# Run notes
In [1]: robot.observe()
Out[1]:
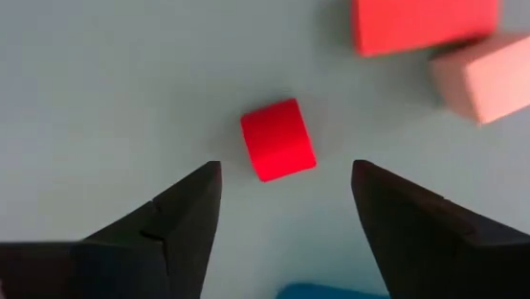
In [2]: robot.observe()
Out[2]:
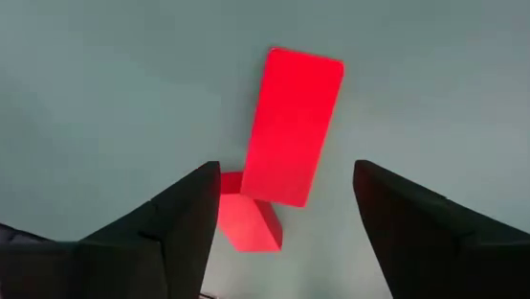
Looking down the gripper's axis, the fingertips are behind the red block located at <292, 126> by 1.7 centimetres.
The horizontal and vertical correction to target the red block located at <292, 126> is 0.0 centimetres to the left and 1.3 centimetres up.
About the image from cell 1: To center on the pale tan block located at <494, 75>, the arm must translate right.
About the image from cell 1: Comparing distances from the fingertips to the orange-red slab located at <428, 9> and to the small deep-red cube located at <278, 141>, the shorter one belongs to the small deep-red cube.
